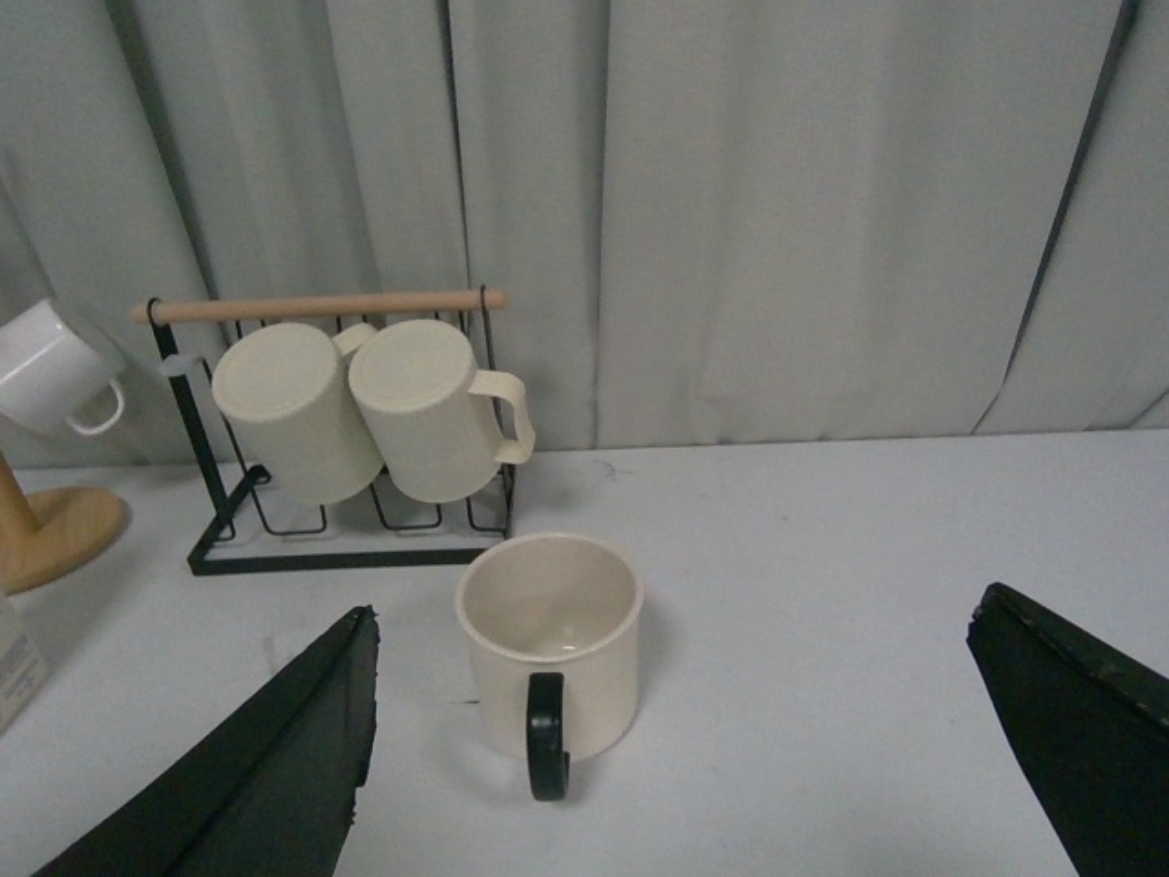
Suppose the small white mug at (278, 384) moved straight down the image without any sideways drift. Would it end up in the right half of the frame? Answer in JSON.
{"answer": "no"}

If the small white mug at (278, 384) should be pushed away from the cup at (550, 602), do the fingers go on its left or right side in the camera image? Answer in JSON.
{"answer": "right"}

